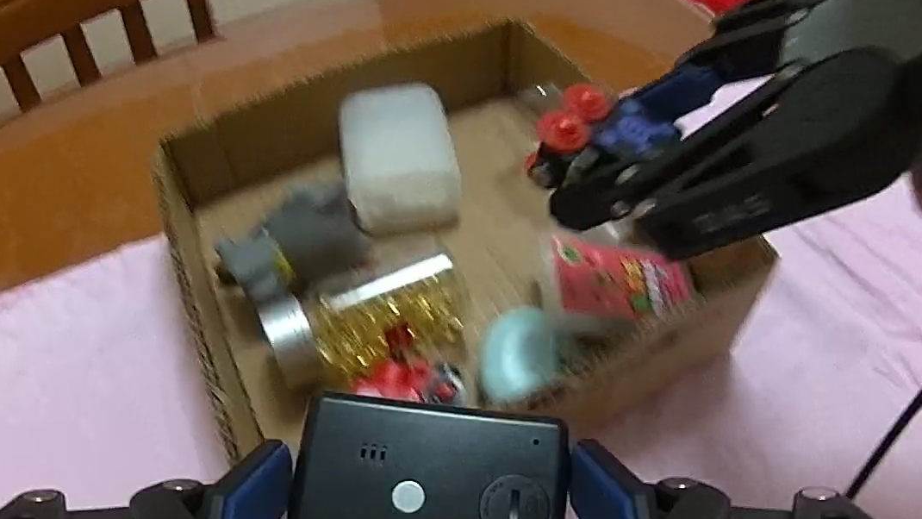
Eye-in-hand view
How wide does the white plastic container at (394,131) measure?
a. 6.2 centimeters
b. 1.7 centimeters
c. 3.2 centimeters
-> a.
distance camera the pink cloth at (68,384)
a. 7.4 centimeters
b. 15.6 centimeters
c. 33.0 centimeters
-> c.
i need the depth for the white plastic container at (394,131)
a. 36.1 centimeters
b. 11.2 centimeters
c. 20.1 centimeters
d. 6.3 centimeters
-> a.
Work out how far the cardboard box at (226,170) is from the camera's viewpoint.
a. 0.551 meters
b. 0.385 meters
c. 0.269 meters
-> b.
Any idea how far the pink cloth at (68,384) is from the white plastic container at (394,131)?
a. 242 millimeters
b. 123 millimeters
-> a.
